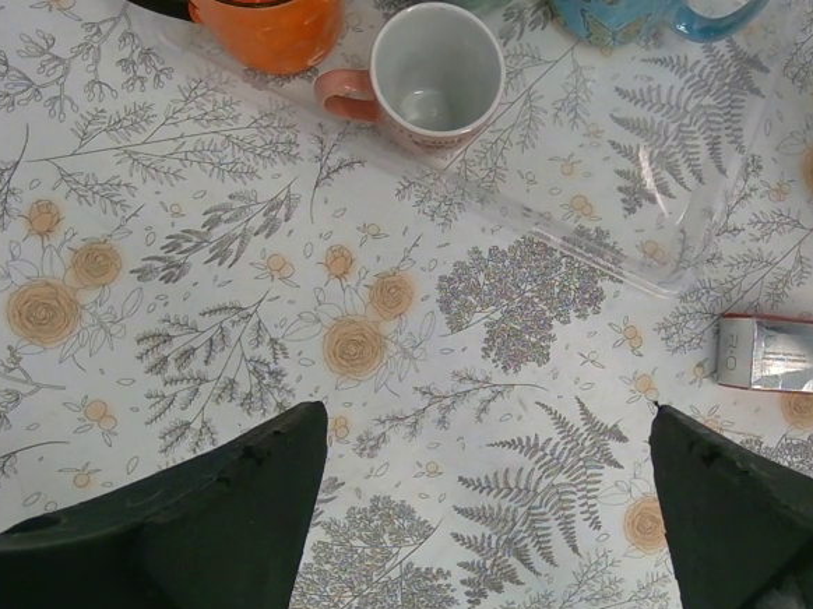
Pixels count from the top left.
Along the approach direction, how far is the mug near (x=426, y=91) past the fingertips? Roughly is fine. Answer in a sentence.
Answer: In the pointing direction, the distance still to close between the jaws and the mug near (x=426, y=91) is 0.29m.
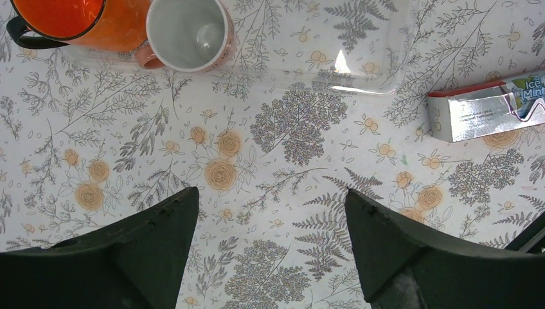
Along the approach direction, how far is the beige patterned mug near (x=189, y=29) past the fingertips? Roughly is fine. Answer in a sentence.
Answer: In the pointing direction, the distance still to close between the jaws and the beige patterned mug near (x=189, y=29) is 0.21m.
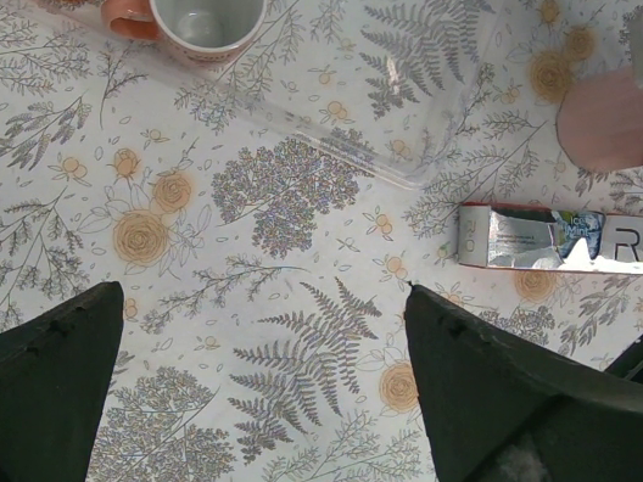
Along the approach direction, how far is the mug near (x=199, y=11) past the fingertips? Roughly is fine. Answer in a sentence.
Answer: In the pointing direction, the distance still to close between the jaws and the mug near (x=199, y=11) is 0.29m.
